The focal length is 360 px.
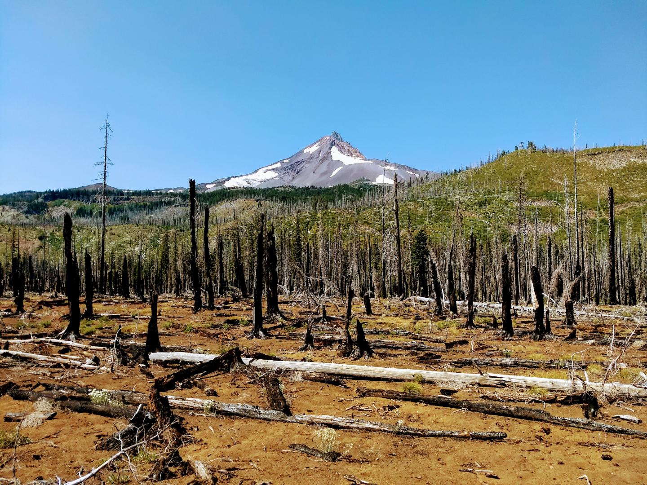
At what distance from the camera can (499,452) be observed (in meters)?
6.09

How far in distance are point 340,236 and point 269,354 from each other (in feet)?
152

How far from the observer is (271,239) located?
810 inches

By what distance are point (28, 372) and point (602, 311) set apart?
32.8 m

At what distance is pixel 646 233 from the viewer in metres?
62.5

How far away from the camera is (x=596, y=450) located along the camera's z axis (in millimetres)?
6074

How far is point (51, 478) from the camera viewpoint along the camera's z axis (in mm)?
4863

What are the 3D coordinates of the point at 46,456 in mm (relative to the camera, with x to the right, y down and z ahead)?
(-4488, 3476, 5809)

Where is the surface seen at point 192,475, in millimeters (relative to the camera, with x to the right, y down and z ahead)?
(-1940, 3469, 5328)

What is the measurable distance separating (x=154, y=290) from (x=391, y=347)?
9867 mm

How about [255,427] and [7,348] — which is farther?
[7,348]

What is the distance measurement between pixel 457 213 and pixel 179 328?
1048 inches

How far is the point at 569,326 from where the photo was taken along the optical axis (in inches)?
770

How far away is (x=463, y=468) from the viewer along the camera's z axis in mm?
5566

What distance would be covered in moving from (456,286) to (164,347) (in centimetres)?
6378

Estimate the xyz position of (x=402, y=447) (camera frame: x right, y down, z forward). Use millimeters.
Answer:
(1387, 3609, 6309)

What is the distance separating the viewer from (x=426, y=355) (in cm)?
1309

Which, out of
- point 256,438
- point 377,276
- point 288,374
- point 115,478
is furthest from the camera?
point 377,276

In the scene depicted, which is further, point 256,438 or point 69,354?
point 69,354

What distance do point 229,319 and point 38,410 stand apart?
53.7 feet

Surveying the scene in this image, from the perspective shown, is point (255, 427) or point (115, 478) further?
point (255, 427)

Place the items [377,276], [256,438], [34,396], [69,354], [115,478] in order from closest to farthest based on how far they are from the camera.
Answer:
[115,478] → [256,438] → [34,396] → [69,354] → [377,276]

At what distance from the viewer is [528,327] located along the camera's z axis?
67.6 ft
